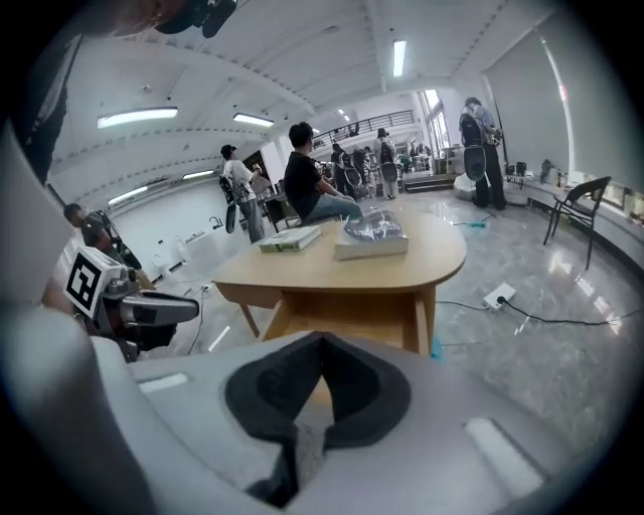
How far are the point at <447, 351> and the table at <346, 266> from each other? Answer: 56.3 cm
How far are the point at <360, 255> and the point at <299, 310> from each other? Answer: 24.1 cm
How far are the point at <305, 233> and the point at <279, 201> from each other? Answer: 273.5 cm
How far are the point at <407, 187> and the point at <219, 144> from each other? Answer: 525.9 cm
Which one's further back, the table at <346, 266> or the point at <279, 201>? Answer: The point at <279, 201>
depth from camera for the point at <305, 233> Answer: 60.1 cm
